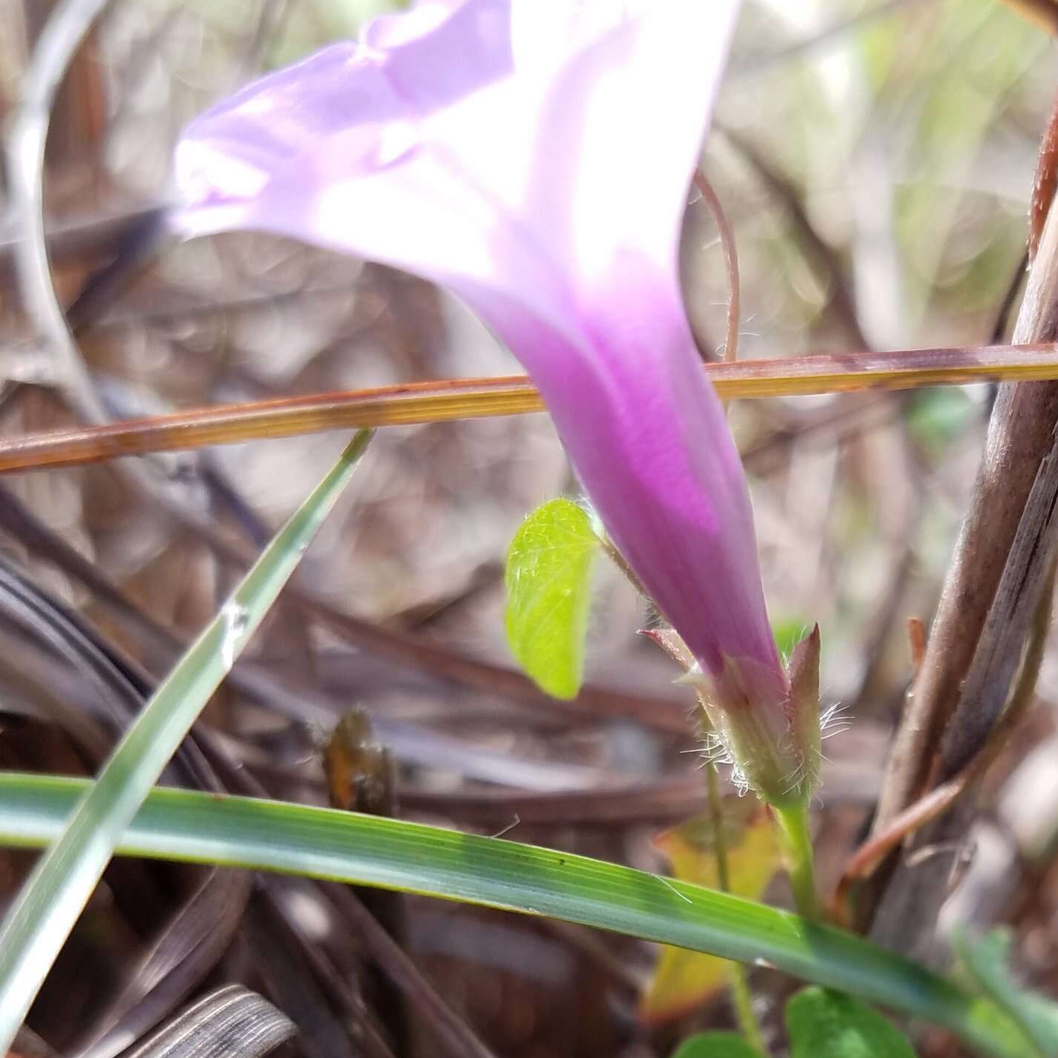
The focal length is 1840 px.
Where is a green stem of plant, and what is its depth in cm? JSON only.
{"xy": [797, 852], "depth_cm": 9.5}
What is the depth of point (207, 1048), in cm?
8.5
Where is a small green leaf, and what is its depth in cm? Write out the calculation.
Pixel: (550, 595)
Edge pixels: (547, 692), (554, 499)
Span in the image = sqrt((554 - 547)^2 + (692 - 499)^2) = 193 px
Physical span: about 1.0 cm
Distance from the camera = focal length * physical span / span in the image = 1840 * 1.0 / 193 = 9.5 cm
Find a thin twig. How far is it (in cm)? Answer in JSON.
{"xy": [32, 157], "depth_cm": 11.8}
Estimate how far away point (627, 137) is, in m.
0.07
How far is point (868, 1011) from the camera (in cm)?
9.8
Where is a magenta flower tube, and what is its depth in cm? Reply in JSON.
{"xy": [551, 229], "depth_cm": 7.7}
